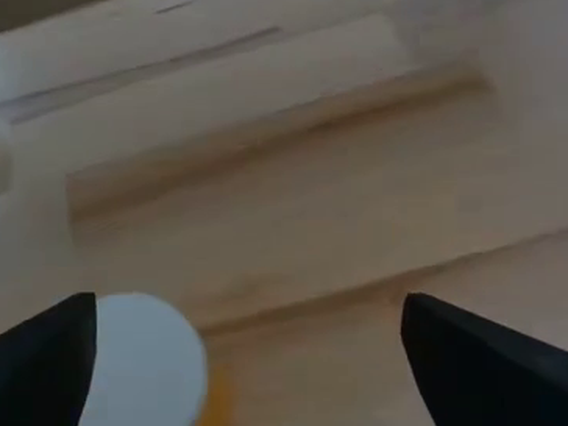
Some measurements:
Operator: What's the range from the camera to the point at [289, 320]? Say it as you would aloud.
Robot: eight inches
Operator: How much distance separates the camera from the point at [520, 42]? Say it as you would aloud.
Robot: ten inches
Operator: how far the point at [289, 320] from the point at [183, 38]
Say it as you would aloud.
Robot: seven inches
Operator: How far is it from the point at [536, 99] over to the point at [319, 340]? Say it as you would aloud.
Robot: six inches
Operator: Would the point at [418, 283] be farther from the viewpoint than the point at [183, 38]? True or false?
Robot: false
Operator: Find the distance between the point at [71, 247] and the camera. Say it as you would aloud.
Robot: nine inches
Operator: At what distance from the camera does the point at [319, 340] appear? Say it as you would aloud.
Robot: eight inches
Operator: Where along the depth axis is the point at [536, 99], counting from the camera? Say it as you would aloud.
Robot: ten inches
